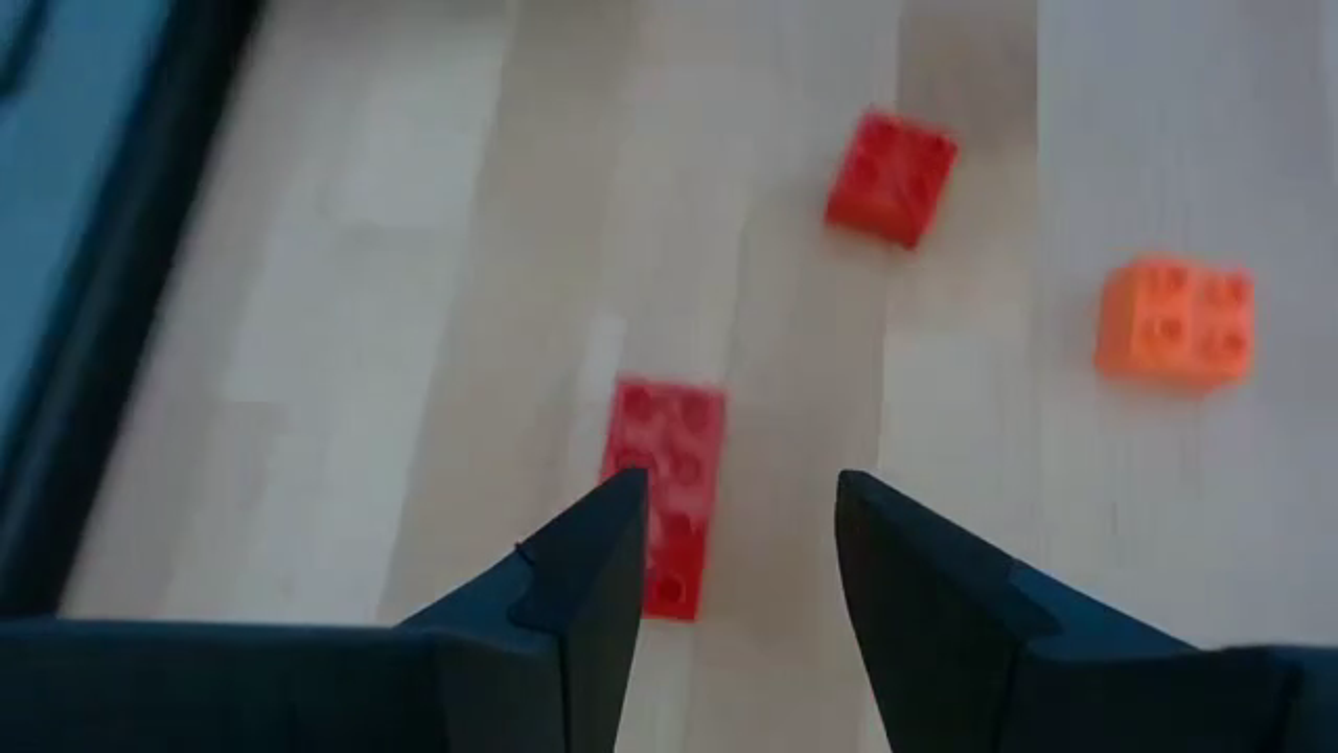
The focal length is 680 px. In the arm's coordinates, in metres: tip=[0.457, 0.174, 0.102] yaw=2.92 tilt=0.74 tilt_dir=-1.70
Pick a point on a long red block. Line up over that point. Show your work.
Long red block: pixel (667, 486)
Spot straight below the gripper: (737, 571)
Error right in the image ≈ -0.018 m
Error up in the image ≈ 0.020 m
Image right, in the arm's axes = (cos(yaw), sin(yaw)) = (cos(2.92), sin(2.92)) = (-0.976, 0.220)
Image up, in the arm's axes = (-sin(yaw), cos(yaw)) = (-0.220, -0.976)
Move = error right × image right + error up × image up = -0.018 × (-0.976, 0.220) + 0.020 × (-0.220, -0.976) = (0.013, -0.023) m
New position = tip + move = (0.457, 0.174) + (0.013, -0.023) = (0.470, 0.151) m
Distance to move = √(0.013² + (-0.023)²) = 0.026 m
Lined up before the move (within 0.02 m)? 0.026 ≥ 0.02, so no
